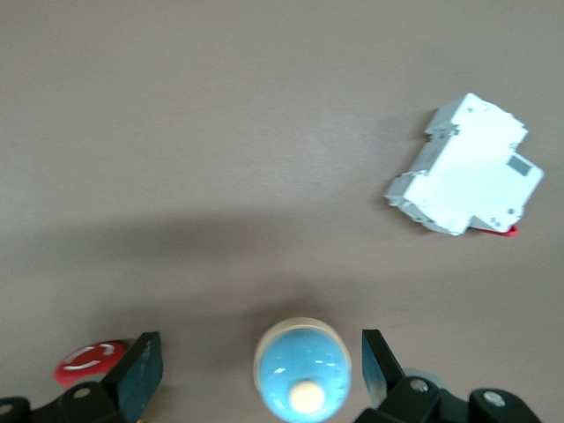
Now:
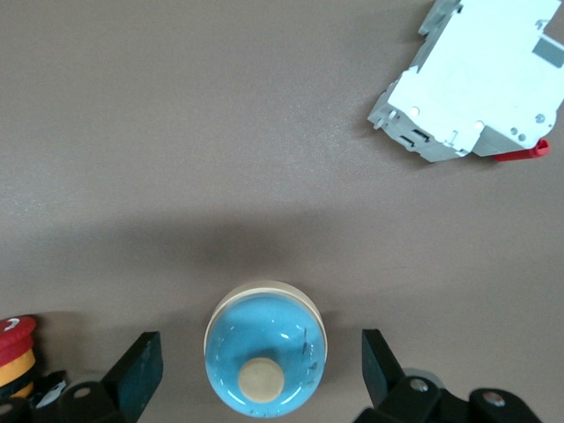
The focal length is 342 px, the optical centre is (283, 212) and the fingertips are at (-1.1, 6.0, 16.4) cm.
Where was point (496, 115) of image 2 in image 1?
[481, 207]
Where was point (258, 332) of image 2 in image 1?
[301, 360]
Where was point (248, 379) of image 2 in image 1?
[296, 396]
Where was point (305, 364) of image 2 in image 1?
[335, 384]
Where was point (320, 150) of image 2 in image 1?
[345, 218]
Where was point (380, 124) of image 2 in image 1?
[395, 204]
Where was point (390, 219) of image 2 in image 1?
[398, 272]
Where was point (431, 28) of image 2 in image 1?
[435, 132]
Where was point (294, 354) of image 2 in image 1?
[328, 377]
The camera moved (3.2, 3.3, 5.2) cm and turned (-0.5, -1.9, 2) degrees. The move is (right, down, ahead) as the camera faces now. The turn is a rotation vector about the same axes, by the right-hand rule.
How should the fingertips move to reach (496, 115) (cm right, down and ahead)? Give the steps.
Same point in image 1: (481, 207)
Lens distortion: small
Corrected for the turn = (481, 207) rotated by (0.5, 1.9, -2) degrees = (496, 197)
Shift in y = 197 - 115 = 82 px
Pixels from centre = 197 - 212 = -15 px
Depth = (focal length · move down - pixels from centre · move ahead) / shift = (342 · 3.3 - (-15) · 5.2) / 82 = (1128.6 - (-78)) / 82 = 1206.6 / 82 = 14.7 cm
Right of the camera = (x - centre x) · depth / focal length = (496 - 283) · 14.7 / 342 = 9.2 cm
Down from the camera = (y - centre y) · depth / focal length = (115 - 212) · 14.7 / 342 = -4.2 cm
From the fingertips = (right, down, depth) - fingertips = (9.2, -4.2, 14.7) - (-1.1, 6.0, 16.4) = (10.3, -10.2, -1.7) cm
Between the fingers? no
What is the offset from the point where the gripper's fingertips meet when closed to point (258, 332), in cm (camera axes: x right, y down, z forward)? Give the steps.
Same point in image 1: (301, 360)
Lens distortion: small
Corrected for the turn = (301, 360) rotated by (0.5, 1.9, -2) degrees = (317, 356)
Shift in x = 317 - 258 = 59 px
Pixels from centre = 317 - 283 = 34 px
Depth = (focal length · move right - pixels from centre · move ahead) / shift = (342 · 3.2 - 34 · 5.2) / 59 = (1094.4 - 176.8) / 59 = 917.6 / 59 = 15.6 cm
Right of the camera = (x - centre x) · depth / focal length = (258 - 283) · 15.6 / 342 = -1.1 cm
Down from the camera = (y - centre y) · depth / focal length = (332 - 212) · 15.6 / 342 = 5.5 cm
From the fingertips = (right, down, depth) - fingertips = (-1.1, 5.5, 15.6) - (-1.1, 6.0, 16.4) = (0.0, -0.5, -0.8) cm
Between the fingers? yes
